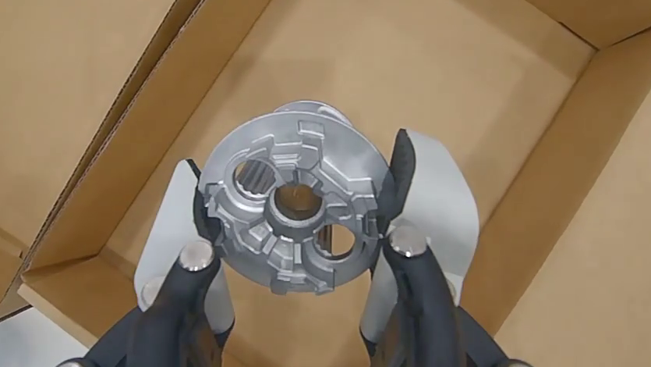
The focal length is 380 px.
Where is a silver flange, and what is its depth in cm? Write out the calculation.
Position in the image: (295, 173)
Endpoints: (263, 115), (337, 285)
Apparent span = √((337 − 263)² + (285 − 115)²) = 185 px
Physical span ≈ 5.6 cm
Depth = focal length × physical span / apparent span = 380 × 5.6 / 185 = 11.5 cm
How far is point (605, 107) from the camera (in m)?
0.21
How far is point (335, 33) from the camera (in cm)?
25.9
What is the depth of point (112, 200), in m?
0.23
